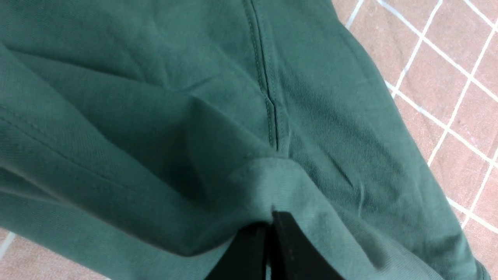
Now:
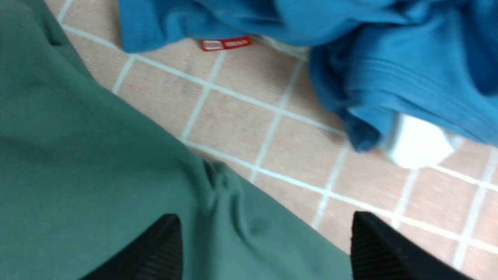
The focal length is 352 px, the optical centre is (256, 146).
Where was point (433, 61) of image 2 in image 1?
out of view
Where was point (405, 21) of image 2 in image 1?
out of view
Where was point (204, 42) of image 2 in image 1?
out of view
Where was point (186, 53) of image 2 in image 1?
out of view
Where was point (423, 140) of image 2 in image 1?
out of view
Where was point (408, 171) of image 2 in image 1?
out of view
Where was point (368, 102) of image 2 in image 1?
out of view
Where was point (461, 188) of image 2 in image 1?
out of view
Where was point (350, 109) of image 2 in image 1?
out of view
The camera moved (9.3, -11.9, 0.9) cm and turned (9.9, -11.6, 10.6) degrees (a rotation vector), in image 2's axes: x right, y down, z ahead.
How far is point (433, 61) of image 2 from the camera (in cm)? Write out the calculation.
Match in image 1: out of view, so can't triangulate
Estimated depth ≈ 15.4 cm
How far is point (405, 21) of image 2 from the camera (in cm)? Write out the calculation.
Match in image 1: out of view, so can't triangulate
Estimated depth ≈ 14.6 cm
